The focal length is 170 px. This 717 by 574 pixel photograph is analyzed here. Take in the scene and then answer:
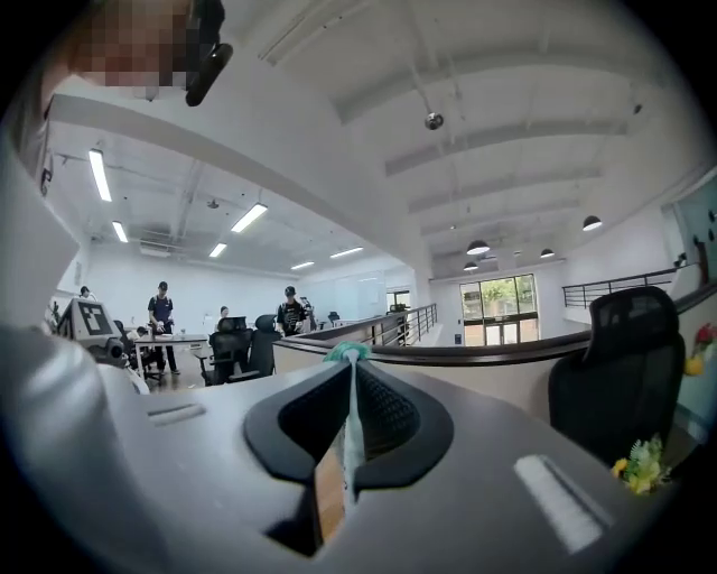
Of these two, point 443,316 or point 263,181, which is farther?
point 443,316

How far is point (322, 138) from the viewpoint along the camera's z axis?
148.5cm

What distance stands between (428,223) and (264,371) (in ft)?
17.70

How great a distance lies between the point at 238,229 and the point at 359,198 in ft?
8.41

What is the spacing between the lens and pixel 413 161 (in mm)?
2707

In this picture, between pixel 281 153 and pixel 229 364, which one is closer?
pixel 281 153

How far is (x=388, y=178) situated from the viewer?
122.26 inches

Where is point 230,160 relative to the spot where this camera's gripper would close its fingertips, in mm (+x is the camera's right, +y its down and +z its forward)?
(-827, -841, 709)

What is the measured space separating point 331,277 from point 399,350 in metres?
5.92

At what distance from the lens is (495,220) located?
402.6 cm

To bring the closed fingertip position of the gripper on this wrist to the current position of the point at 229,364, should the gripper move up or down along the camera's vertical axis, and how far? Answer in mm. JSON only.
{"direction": "down", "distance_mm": 867}

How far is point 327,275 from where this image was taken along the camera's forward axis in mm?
6513

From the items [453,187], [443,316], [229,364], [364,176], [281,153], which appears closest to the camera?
[281,153]

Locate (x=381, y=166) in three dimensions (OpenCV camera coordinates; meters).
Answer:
(0.473, -2.200, 2.886)

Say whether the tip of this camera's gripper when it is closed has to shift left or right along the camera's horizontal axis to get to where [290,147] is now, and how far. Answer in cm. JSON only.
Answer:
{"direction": "left", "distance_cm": 54.4}

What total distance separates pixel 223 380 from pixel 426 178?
15.559ft

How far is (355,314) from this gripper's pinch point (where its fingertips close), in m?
5.85

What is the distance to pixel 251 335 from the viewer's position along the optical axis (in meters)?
1.75

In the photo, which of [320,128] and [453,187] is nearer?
[320,128]

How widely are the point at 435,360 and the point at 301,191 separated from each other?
1.48m

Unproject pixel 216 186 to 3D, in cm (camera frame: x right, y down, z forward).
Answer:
(-277.4, -185.9, 251.5)

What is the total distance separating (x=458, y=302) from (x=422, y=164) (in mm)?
5676

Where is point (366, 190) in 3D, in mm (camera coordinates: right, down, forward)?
(145, -1315, 2282)

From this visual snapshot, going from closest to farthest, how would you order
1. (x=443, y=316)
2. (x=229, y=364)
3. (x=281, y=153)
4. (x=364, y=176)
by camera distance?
(x=281, y=153) → (x=229, y=364) → (x=364, y=176) → (x=443, y=316)

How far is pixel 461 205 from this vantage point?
12.767 feet

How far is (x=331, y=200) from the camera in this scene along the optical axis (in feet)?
5.09

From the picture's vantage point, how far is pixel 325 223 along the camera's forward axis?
4669 mm
